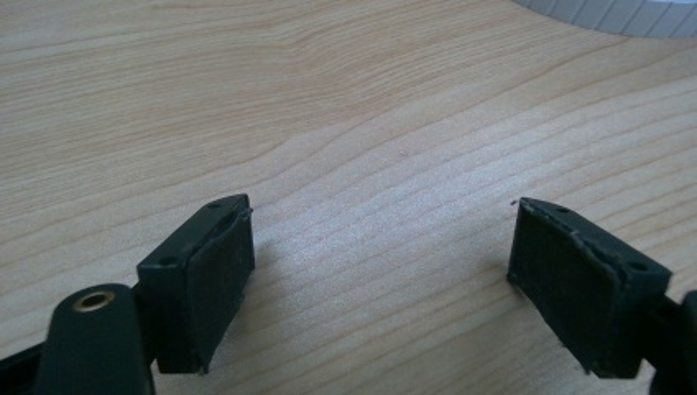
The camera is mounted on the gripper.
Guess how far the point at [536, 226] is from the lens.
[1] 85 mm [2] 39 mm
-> [1] 85 mm
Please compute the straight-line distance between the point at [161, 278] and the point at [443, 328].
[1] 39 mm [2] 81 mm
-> [2] 81 mm
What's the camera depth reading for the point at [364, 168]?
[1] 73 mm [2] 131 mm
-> [2] 131 mm
